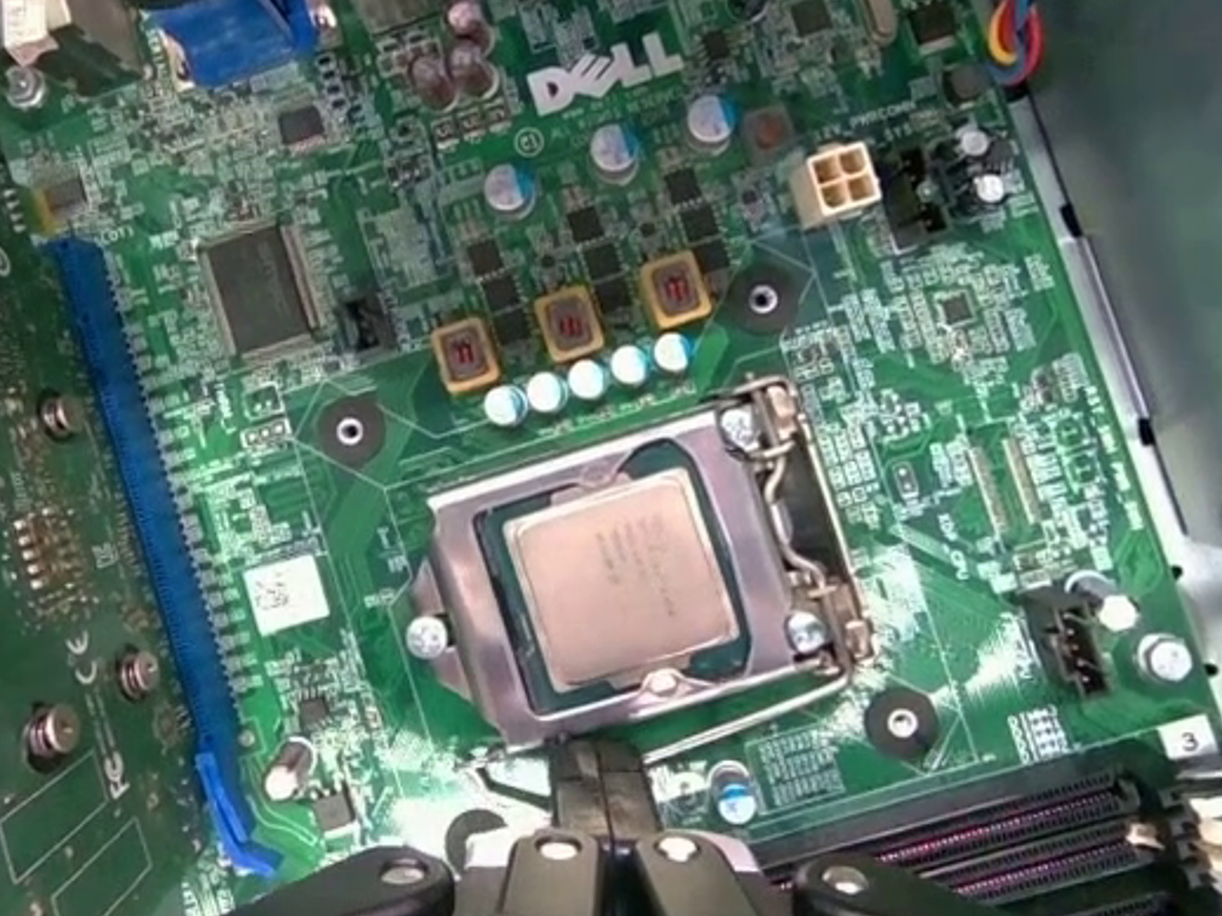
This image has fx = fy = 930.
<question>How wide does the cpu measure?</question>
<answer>Around 3.2 cm.</answer>
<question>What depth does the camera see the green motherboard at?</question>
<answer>Around 15.8 cm.</answer>
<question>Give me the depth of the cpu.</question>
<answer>Around 15.5 cm.</answer>
